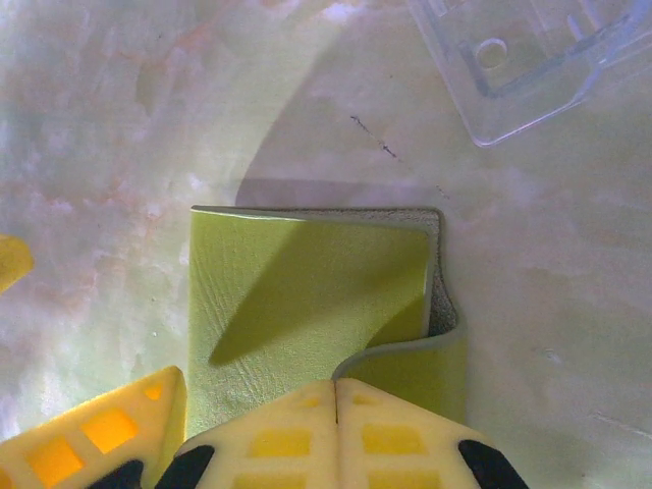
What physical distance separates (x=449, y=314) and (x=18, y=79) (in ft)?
0.747

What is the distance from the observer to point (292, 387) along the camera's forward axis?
0.108 metres

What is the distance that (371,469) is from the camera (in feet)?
0.191

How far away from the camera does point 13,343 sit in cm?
20.8

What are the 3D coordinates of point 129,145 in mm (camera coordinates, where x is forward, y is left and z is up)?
(157, 79, 40)

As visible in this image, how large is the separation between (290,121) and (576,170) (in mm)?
78

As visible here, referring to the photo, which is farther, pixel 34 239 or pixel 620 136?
pixel 34 239

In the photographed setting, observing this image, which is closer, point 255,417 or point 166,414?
point 255,417

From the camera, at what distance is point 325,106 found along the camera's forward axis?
11.6 cm

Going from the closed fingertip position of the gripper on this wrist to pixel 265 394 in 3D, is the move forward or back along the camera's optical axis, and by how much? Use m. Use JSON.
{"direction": "forward", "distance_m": 0.019}

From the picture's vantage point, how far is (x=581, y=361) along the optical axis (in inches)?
3.50

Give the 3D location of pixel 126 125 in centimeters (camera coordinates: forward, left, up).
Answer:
(15.7, 8.1, 4.8)

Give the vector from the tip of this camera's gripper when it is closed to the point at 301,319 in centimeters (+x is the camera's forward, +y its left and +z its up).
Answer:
(1.1, 0.9, 1.7)

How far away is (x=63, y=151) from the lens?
0.178 meters

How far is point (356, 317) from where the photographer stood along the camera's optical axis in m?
0.097

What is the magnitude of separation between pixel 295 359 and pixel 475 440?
2.11 inches

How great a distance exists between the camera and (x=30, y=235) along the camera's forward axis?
195 millimetres

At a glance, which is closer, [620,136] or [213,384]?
[620,136]

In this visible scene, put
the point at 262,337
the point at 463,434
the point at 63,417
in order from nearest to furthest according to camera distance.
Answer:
the point at 463,434
the point at 63,417
the point at 262,337

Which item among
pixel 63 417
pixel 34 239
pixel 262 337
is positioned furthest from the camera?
pixel 34 239

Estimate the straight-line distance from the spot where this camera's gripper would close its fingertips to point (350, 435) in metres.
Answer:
0.027

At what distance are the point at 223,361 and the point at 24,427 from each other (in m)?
0.168

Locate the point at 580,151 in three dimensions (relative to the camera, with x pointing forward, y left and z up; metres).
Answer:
(0.087, -0.056, 0.021)

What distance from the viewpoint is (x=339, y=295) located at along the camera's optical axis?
9.9cm

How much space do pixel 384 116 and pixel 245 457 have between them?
0.285 feet

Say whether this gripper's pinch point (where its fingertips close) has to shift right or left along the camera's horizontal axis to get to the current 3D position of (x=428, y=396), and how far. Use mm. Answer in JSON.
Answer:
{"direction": "right", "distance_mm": 22}

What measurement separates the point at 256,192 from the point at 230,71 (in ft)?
0.137
